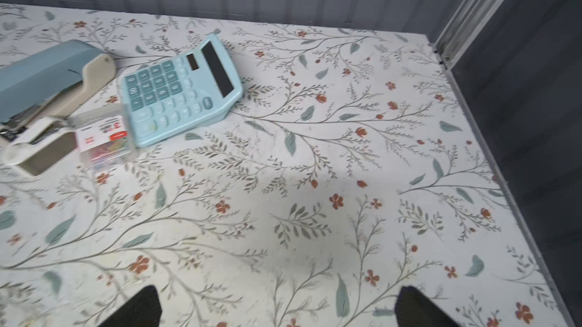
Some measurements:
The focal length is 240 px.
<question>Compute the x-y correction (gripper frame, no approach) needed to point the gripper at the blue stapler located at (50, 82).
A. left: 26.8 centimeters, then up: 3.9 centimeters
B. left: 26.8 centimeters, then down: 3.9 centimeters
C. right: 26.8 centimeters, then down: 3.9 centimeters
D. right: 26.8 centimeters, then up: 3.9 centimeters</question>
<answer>A</answer>
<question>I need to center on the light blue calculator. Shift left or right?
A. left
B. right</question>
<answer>A</answer>
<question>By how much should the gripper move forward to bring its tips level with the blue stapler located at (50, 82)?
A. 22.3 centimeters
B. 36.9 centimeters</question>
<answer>A</answer>
